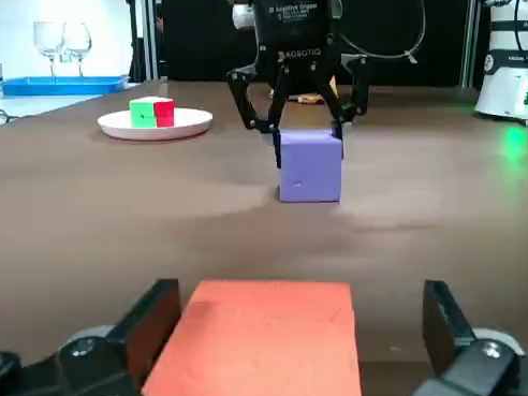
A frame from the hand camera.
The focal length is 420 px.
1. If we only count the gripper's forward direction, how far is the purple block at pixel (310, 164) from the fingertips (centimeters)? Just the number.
24.9
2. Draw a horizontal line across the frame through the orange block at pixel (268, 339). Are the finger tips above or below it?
Above
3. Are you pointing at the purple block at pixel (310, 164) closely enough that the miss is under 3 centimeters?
Yes
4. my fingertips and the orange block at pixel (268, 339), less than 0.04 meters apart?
Yes
